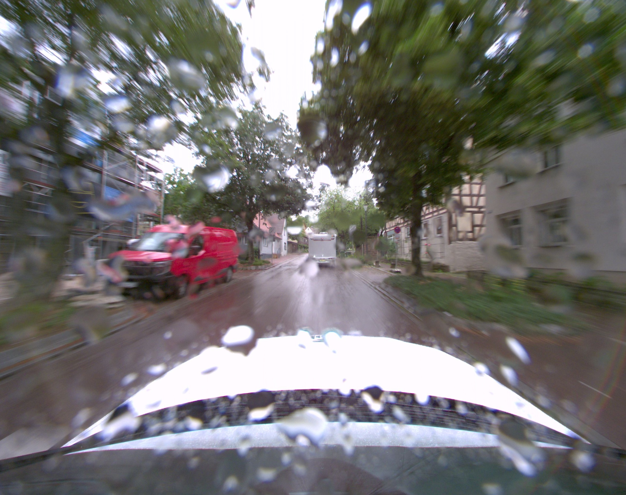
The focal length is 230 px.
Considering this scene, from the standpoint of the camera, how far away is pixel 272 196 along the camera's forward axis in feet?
57.5

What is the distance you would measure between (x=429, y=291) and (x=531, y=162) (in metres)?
3.29

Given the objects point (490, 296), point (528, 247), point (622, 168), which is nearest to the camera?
point (490, 296)

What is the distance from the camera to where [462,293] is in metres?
5.48

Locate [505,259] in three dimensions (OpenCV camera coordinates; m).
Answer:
(7.80, 0.56, 9.74)

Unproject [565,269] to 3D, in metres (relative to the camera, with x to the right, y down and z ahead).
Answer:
(7.92, 0.75, 7.49)

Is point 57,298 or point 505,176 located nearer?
point 57,298

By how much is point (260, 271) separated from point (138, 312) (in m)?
9.80

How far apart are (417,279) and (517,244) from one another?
4949 mm

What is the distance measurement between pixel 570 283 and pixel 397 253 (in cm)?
1454

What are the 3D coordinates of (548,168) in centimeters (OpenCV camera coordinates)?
(789, -261, 800)

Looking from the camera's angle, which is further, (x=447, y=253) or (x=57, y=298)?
(x=447, y=253)

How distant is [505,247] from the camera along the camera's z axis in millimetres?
9670

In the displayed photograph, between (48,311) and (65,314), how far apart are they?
0.87ft

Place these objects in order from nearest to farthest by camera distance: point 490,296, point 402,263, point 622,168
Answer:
point 490,296, point 622,168, point 402,263

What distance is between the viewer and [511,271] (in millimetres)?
9313

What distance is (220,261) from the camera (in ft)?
32.4

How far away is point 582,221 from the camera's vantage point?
22.9ft

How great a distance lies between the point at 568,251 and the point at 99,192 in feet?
76.7

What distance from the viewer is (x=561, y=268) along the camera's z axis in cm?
760

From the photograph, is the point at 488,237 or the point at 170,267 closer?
the point at 170,267

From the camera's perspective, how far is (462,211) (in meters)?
14.0

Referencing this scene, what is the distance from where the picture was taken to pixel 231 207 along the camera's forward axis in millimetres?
16885
